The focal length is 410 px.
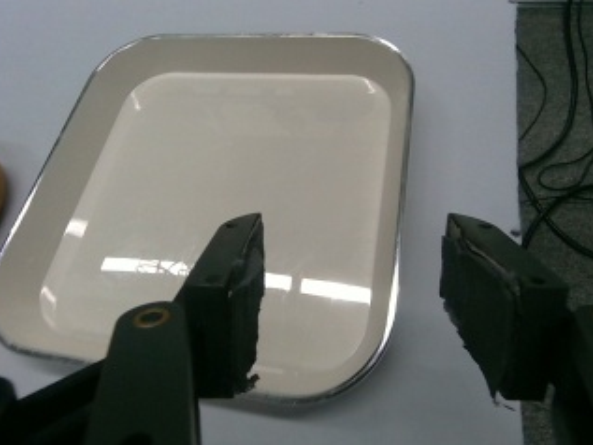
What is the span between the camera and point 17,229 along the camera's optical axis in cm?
16.7

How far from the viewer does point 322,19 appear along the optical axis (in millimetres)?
214

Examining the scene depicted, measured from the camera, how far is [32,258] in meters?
0.171

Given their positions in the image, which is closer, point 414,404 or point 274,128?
point 414,404

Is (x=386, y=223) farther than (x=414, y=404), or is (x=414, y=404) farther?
(x=386, y=223)

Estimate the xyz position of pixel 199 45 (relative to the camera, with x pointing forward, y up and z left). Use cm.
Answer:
(19.7, 8.5, 4.6)

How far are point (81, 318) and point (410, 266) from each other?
0.425 ft

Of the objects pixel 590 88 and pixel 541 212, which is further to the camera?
pixel 590 88

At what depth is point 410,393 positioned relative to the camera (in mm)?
132

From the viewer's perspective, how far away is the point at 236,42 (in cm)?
19.2

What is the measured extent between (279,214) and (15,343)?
10.4cm

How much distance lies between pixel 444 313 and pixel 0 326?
158mm

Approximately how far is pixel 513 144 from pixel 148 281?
16.0 centimetres

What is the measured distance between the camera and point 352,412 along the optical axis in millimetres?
133

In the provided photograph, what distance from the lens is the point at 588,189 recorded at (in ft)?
2.653

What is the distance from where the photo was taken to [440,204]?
0.523 feet

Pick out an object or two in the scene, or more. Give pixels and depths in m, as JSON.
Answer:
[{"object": "metal tray", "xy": [242, 157], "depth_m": 0.183}]

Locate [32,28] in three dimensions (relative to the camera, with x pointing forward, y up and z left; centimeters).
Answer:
(25.3, 11.7, 15.9)
